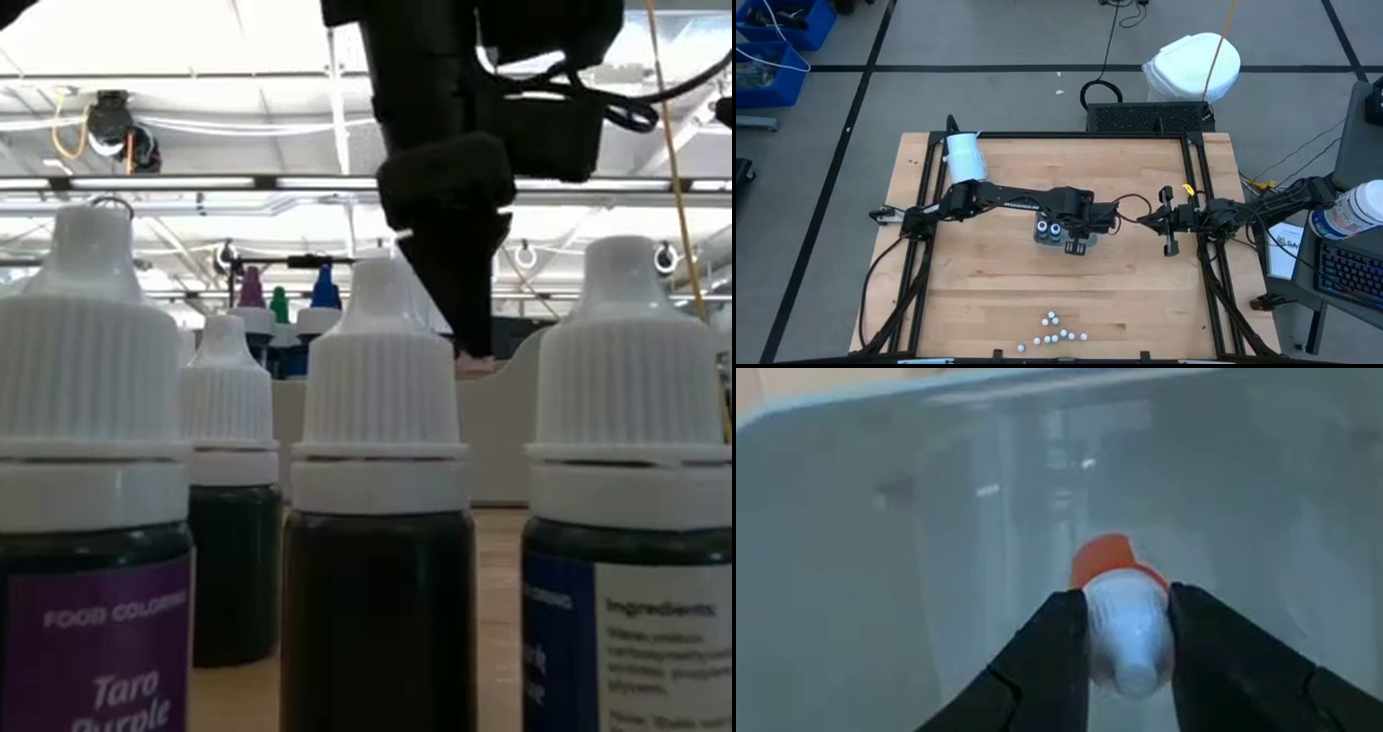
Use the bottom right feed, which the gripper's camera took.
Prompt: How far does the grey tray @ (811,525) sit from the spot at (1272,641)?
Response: About 10.3 centimetres

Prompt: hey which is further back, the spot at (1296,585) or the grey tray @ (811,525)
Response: The spot at (1296,585)

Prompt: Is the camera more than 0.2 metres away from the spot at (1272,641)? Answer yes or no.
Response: No

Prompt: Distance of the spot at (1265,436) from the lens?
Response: About 16.4 centimetres

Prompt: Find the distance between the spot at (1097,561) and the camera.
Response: About 12.3 centimetres

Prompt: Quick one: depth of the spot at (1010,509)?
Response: About 18.3 centimetres

